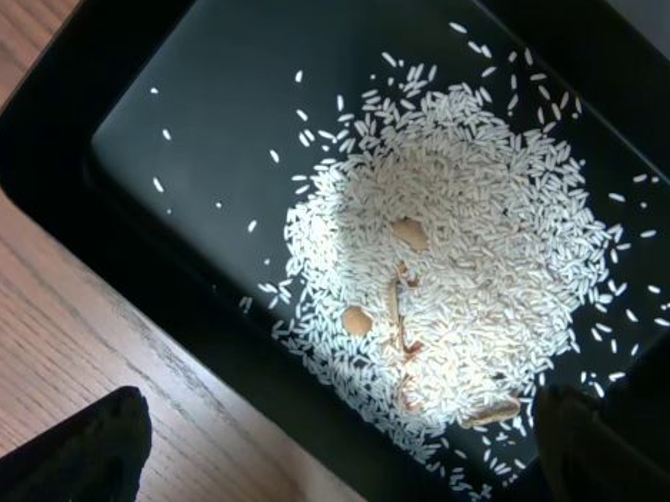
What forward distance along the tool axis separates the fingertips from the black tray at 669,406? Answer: 0.067 metres
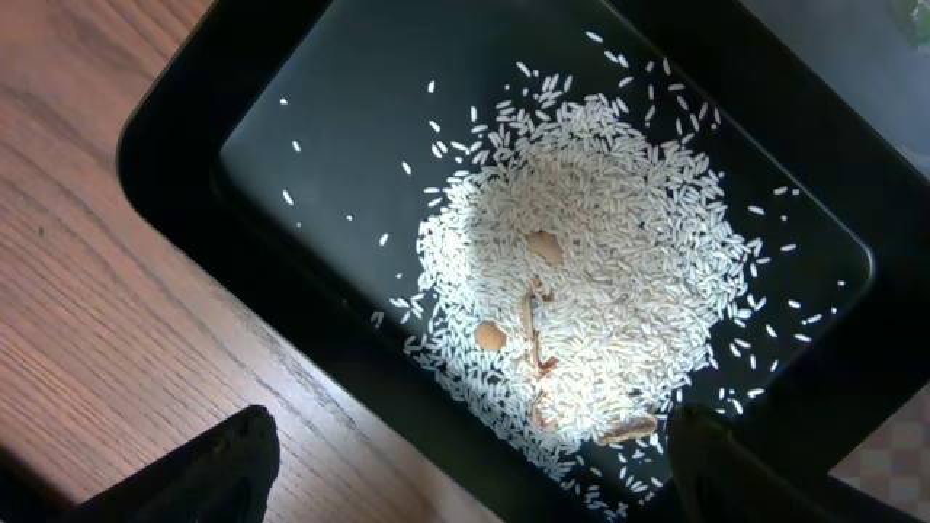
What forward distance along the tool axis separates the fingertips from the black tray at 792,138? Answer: 0.110 metres
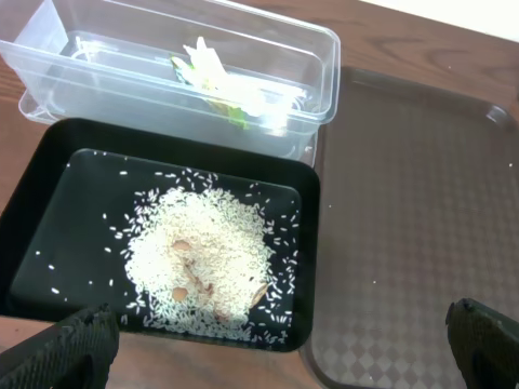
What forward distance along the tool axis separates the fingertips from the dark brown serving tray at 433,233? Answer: 0.274 metres
